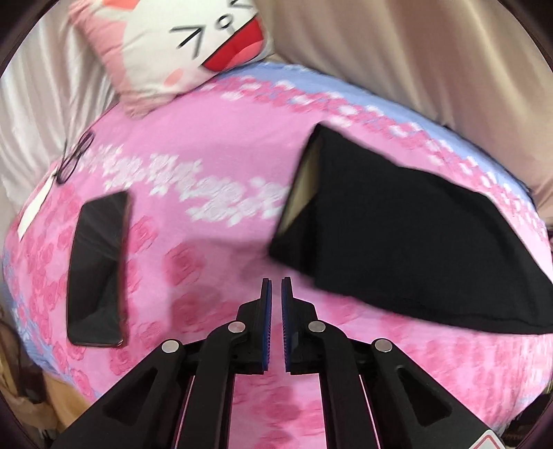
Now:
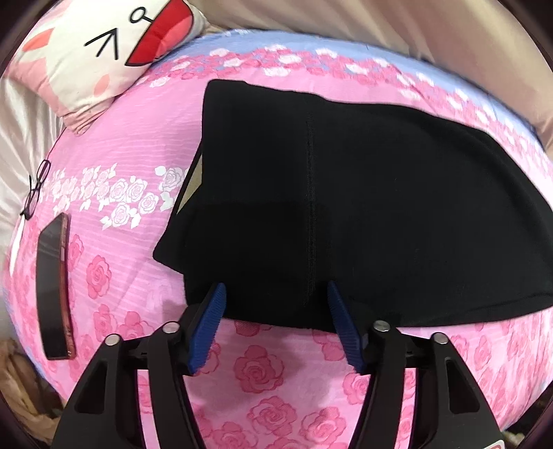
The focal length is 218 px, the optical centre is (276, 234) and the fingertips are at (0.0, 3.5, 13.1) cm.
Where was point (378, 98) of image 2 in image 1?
[414, 161]
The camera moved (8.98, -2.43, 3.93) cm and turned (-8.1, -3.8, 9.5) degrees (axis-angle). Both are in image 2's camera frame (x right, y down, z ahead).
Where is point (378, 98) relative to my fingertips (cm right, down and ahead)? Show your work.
Match in image 1: (414, 161)
Lens distortion: too large to triangulate
Depth by eye ≈ 20.8 cm
Right of the camera ≈ 12.5 cm
Down from the camera ≈ -16.8 cm
From the fingertips = (right, down, depth) - fingertips = (12.5, -16.8, 20.8) - (0.0, 3.5, 13.1) = (12.5, -20.3, 7.7) cm
Would closing now pinch that exact spot? no
